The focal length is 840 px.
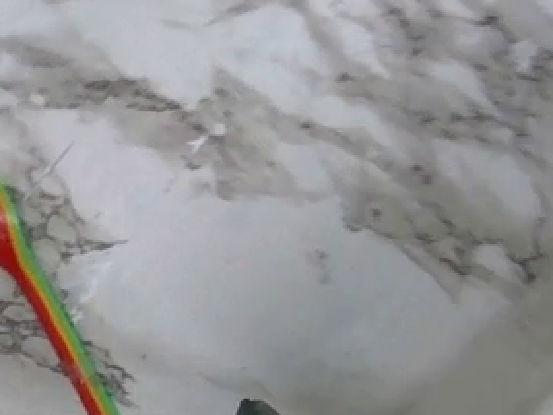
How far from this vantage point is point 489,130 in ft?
1.065

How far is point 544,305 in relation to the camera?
31.6 cm

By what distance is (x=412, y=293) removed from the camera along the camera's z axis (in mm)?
313

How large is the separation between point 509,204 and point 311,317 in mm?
80

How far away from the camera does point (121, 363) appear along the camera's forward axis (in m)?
0.293

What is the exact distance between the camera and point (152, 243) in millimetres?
301

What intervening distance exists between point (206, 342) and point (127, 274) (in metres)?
0.037

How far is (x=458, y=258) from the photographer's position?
0.317 meters

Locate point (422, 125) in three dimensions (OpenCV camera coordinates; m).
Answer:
(0.049, -0.028, 0.321)

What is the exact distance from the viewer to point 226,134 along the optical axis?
0.310 m

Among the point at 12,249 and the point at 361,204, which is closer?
the point at 12,249

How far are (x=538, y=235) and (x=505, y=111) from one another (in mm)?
45

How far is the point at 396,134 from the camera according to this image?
0.319 metres

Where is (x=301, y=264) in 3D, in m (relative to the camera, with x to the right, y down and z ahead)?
(0.008, 0.021, 0.308)

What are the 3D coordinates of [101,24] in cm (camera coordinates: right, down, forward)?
(-6.4, -6.6, 30.8)

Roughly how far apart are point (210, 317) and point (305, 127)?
0.076m

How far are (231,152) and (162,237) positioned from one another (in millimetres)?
39

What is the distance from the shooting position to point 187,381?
296 mm

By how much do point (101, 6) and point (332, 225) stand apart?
115 millimetres
